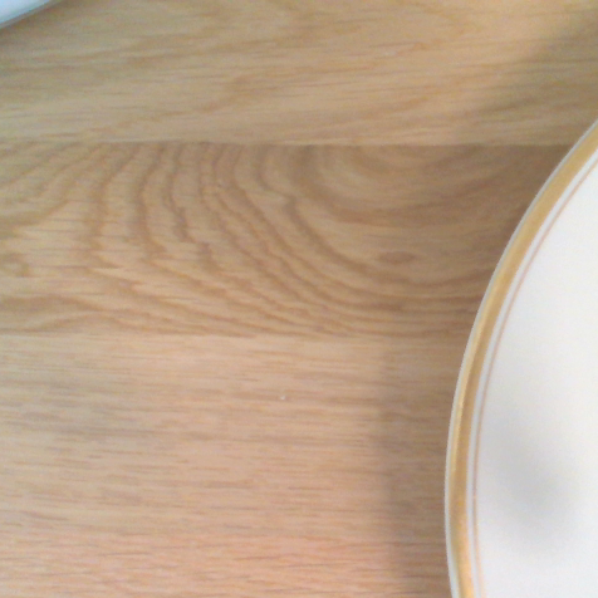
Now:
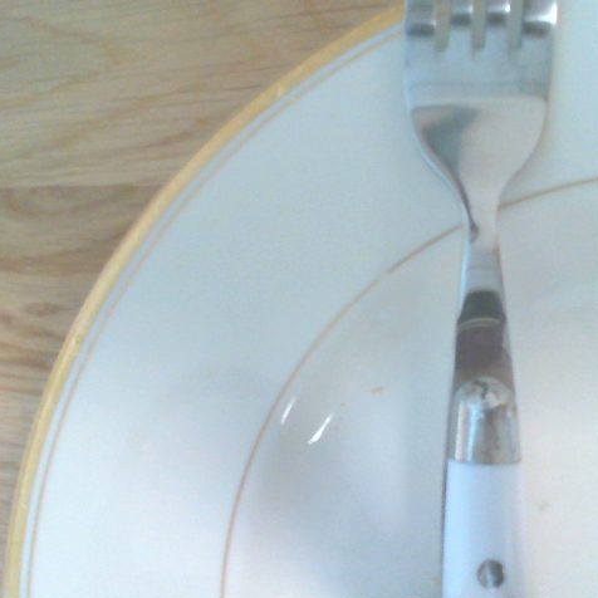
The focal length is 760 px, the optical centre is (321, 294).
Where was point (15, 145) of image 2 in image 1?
[361, 105]
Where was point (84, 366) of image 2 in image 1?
[516, 301]
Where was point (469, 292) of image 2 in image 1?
out of view
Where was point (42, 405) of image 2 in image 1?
[474, 337]
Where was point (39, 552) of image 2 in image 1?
[482, 467]
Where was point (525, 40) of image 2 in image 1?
out of view
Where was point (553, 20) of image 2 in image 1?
out of view
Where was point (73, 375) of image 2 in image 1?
[506, 309]
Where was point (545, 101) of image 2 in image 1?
out of view
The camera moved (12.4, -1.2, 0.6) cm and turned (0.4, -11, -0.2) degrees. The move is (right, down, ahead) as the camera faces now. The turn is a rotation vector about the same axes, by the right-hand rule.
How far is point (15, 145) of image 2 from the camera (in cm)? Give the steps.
Same point in image 1: (361, 105)
Lens distortion: small
With the camera's turn undone = (361, 105) rotated by (-0.4, 11, 0.2) degrees = (511, 106)
Parallax in x = 511 − 15 = 496 px
Pixels from centre = 511 − 321 = 190 px
Depth = (focal length × move right − pixels from centre × move ahead) / parallax = (760 × 12.4 − 190 × 0.6) / 496 = (9424 − 114) / 496 = 9310 / 496 = 18.8 cm
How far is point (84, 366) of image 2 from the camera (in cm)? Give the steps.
Same point in image 1: (516, 301)
Lens distortion: small
With the camera's turn undone = (516, 301) rotated by (-0.4, 11, 0.2) degrees = (682, 308)
Parallax in x = 682 − 84 = 598 px
Pixels from centre = 682 − 321 = 361 px
Depth = (focal length × move right − pixels from centre × move ahead) / parallax = (760 × 12.4 − 361 × 0.6) / 598 = (9424 − 216.6) / 598 = 9207.4 / 598 = 15.4 cm
